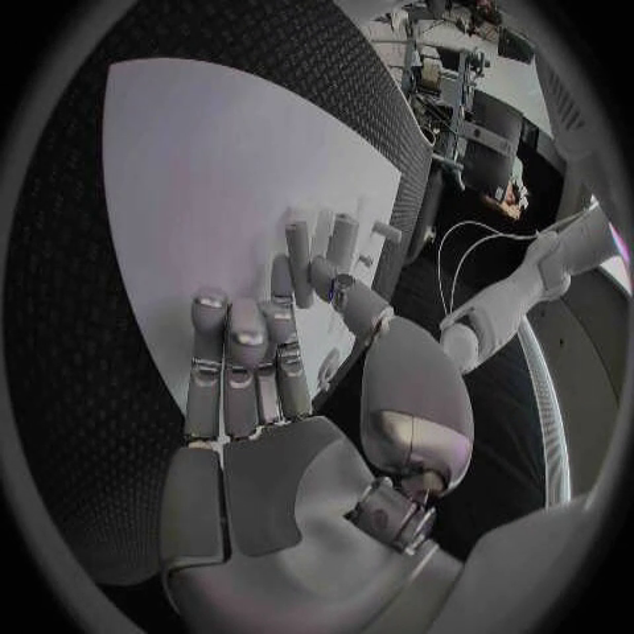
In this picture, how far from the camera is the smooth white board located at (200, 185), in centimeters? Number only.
7.2
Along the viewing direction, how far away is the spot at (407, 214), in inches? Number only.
16.5
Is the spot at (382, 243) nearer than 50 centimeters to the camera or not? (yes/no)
Yes.
